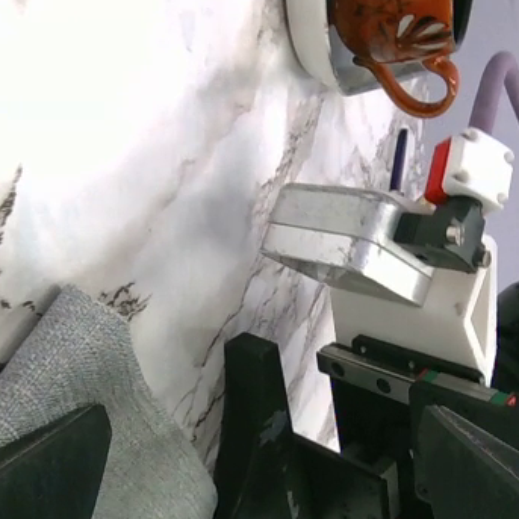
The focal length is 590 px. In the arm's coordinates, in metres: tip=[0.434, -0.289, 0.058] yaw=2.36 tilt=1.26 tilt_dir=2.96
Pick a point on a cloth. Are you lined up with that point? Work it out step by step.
Cloth: at (73, 363)
Where the gripper would land if it went straight down: (122, 398)
Offset right in the picture ~ -0.019 m
Offset up in the picture ~ 0.016 m
Picture right, in the arm's axes = (cos(yaw), sin(yaw)) = (cos(2.36), sin(2.36)) = (-0.710, 0.704)
Picture up, in the arm's axes = (-sin(yaw), cos(yaw)) = (-0.704, -0.710)
Move = offset right * picture right + offset up * picture up = -0.019 * (-0.710, 0.704) + 0.016 * (-0.704, -0.710) = (0.002, -0.025) m
Goal = tip + move = (0.434, -0.289) + (0.002, -0.025) = (0.436, -0.314) m
Length of the move = sqrt(0.002**2 + (-0.025)**2) = 0.025 m
Lined up (within 0.02 m)? 0.025 >= 0.02, so no
